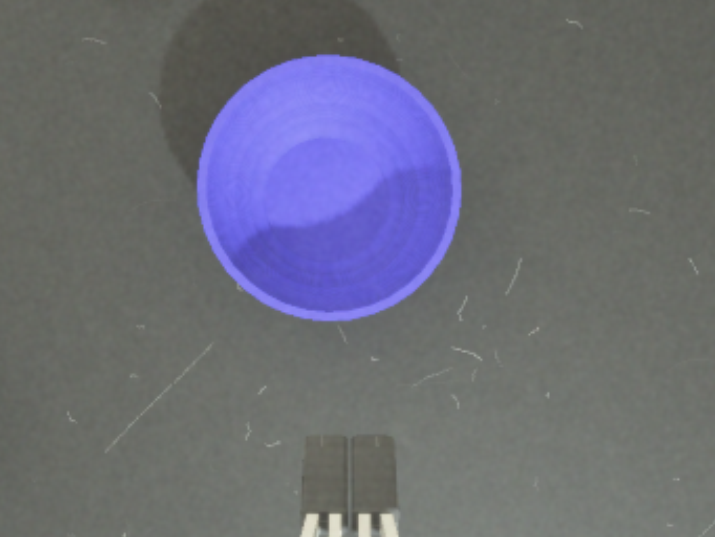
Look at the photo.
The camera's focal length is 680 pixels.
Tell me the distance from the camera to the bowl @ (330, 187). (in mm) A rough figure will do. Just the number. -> 263
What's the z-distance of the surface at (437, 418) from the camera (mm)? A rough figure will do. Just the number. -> 269
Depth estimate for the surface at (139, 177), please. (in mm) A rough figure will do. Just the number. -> 260
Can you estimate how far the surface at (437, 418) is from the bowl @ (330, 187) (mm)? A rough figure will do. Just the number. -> 100
